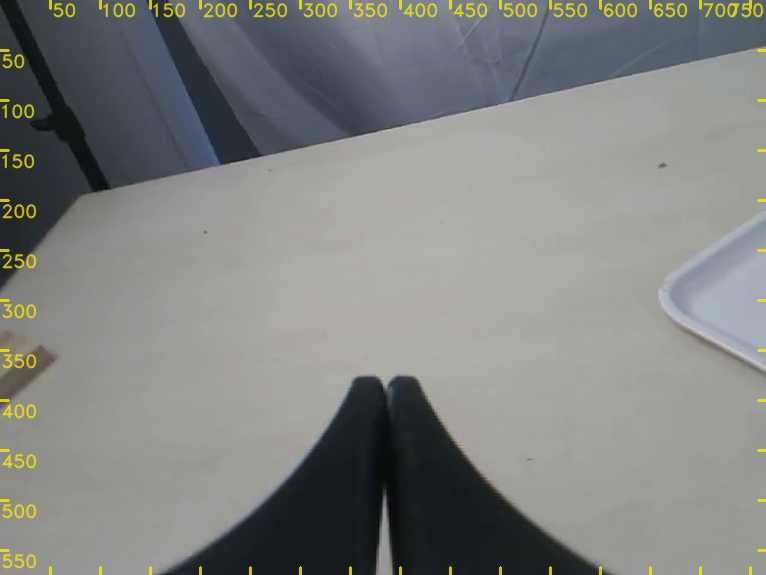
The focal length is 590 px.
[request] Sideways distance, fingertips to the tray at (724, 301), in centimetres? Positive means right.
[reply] 19.3
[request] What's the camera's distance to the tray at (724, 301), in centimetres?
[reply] 33.7
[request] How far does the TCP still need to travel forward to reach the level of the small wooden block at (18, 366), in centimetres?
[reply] 27.0
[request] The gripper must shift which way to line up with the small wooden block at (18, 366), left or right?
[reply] left
